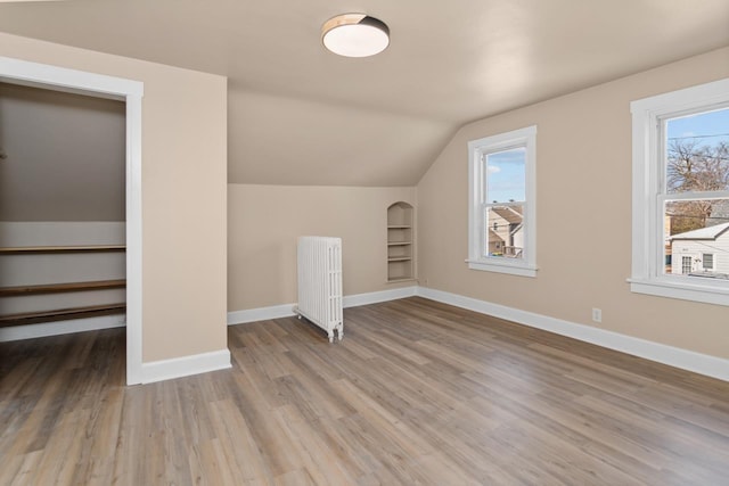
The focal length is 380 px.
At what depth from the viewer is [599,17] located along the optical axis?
2.27m

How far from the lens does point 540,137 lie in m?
3.98

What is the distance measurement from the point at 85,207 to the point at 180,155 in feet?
6.28

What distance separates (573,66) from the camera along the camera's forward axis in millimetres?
3008

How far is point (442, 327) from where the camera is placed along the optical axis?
417 centimetres

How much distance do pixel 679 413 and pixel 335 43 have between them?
10.2 ft

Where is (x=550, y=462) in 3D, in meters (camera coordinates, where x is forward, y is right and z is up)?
(1.86, 0.92, -1.09)

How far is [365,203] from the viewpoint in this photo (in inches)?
215

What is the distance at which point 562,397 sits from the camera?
2520 mm

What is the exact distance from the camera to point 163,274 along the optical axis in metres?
2.86

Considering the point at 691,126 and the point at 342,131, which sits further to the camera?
the point at 342,131

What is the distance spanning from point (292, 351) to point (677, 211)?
11.5ft

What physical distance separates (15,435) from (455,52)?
360 cm

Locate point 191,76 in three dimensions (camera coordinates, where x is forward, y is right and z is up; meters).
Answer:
(2.93, -1.34, 1.30)

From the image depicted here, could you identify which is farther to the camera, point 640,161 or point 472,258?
point 472,258

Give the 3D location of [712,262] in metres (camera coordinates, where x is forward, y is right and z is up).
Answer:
(2.95, 2.73, -0.15)

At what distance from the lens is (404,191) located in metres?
5.80

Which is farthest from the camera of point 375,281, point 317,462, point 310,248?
point 375,281

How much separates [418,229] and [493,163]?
160 cm

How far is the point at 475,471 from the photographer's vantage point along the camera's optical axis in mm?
1802

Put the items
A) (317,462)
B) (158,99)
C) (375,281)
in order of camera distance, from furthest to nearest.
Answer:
(375,281)
(158,99)
(317,462)

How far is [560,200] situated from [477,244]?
3.94 ft

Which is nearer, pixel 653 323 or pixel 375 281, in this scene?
pixel 653 323
